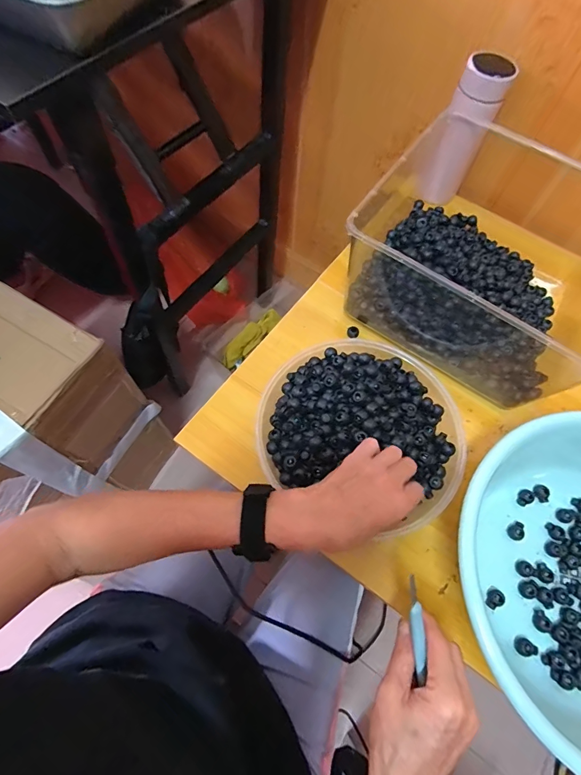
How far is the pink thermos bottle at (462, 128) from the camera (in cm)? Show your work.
Endpoints: (500, 55), (424, 201)
Physical size ≈ 23.6 cm
Size in pixels = √((500 − 424)² + (201 − 55)²) = 165 px
Focal length ≈ 400 px
Distance from the camera = focal length × physical size ÷ size in pixels = 400 × 23.6 ÷ 165 = 57.2 cm
